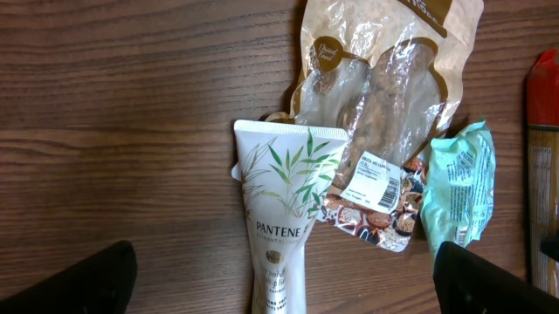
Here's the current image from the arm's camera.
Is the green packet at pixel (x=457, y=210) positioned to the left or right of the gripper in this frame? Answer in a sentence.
Relative to the gripper, the green packet at pixel (x=457, y=210) is on the right.
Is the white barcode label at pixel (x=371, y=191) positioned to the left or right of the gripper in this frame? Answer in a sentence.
Relative to the gripper, the white barcode label at pixel (x=371, y=191) is on the right.
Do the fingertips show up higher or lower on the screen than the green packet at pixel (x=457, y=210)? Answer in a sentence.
In the picture, the fingertips appear lower than the green packet at pixel (x=457, y=210).
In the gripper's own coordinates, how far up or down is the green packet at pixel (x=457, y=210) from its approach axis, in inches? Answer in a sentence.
The gripper's vertical error to the green packet at pixel (x=457, y=210), expressed in its own frame, is 2.9 in down.
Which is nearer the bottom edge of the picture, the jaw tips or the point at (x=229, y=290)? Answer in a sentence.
The point at (x=229, y=290) is nearer the bottom of the picture than the jaw tips.
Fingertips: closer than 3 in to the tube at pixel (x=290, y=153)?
no
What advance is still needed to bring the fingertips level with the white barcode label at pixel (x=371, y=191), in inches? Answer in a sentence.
The axial distance from the jaws to the white barcode label at pixel (x=371, y=191) is 4.5 in.
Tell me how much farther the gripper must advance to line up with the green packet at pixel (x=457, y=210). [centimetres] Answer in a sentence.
Projected onto the approach axis, the distance from the fingertips to the green packet at pixel (x=457, y=210) comes to 12.5 cm.
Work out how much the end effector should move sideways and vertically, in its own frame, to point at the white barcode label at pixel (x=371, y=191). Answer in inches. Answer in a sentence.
The in-plane displacement from the gripper axis to the white barcode label at pixel (x=371, y=191) amounts to 2.8 in to the right and 1.9 in down.
